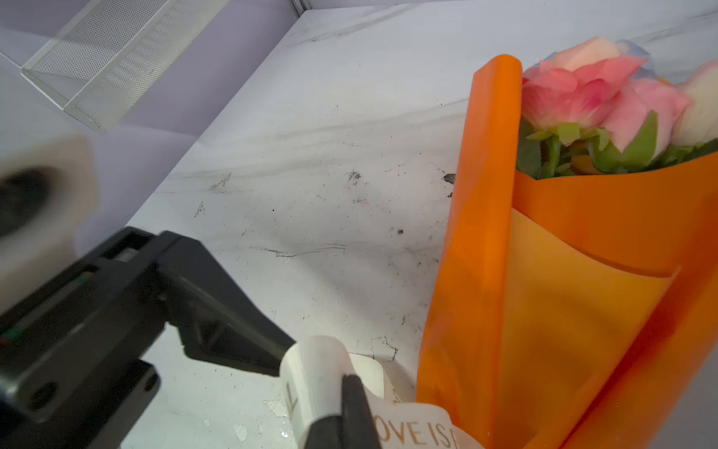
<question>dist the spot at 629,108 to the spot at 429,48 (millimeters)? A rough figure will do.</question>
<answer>275mm</answer>
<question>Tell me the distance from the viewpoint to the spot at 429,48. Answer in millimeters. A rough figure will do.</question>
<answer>417mm</answer>
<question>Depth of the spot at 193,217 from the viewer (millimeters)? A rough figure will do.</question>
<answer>449mm</answer>
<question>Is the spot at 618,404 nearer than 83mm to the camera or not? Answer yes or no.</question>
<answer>no</answer>
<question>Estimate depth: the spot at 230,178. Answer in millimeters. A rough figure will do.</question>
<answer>460mm</answer>
